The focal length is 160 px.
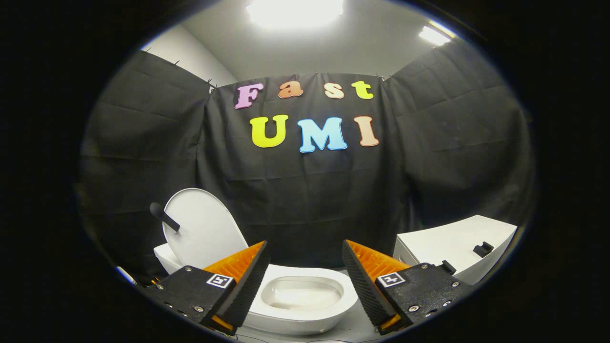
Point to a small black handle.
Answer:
(482, 249)

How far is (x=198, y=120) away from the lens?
3.380ft

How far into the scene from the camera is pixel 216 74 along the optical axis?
1.41m

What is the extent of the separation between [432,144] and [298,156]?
3.290ft

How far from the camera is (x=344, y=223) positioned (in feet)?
3.64

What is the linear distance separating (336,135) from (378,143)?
0.35 m

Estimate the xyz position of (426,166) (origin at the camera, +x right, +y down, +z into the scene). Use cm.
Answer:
(81.8, -9.5, 88.7)

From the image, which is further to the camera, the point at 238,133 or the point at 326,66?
the point at 326,66

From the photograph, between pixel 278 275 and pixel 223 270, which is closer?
pixel 223 270

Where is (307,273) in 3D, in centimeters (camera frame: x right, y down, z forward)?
(-1.6, 42.5, 49.6)

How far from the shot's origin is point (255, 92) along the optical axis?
1143mm

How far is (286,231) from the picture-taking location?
108.4cm

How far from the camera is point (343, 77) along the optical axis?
121.9cm

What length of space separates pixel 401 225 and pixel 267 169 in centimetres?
117.4

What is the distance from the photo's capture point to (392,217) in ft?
3.65

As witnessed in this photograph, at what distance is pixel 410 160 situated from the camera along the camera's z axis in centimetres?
101.8

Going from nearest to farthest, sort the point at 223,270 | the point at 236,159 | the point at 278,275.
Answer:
the point at 223,270 → the point at 278,275 → the point at 236,159

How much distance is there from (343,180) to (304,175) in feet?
0.94

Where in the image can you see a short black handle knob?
(162,215)
